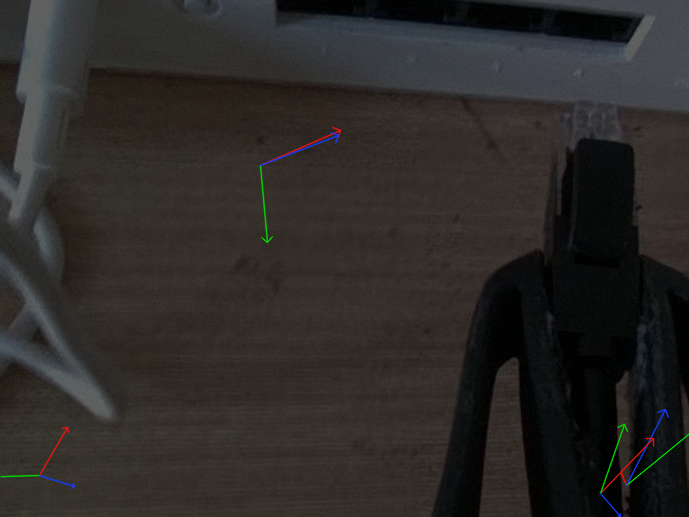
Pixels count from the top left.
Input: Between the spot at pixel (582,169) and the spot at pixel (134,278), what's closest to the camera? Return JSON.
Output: {"estimate": "spot at pixel (582,169)"}
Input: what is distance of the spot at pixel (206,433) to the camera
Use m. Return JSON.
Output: {"estimate_m": 0.146}
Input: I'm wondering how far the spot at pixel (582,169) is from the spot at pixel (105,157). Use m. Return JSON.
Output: {"estimate_m": 0.085}
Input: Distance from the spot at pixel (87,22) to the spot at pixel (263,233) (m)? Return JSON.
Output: {"estimate_m": 0.041}
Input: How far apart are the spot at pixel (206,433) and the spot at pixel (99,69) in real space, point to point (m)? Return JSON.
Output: {"estimate_m": 0.068}
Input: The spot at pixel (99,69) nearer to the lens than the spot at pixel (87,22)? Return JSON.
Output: {"estimate": false}
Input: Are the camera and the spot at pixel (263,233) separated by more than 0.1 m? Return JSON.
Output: {"estimate": true}
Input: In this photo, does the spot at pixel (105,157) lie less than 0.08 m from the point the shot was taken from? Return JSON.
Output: {"estimate": false}
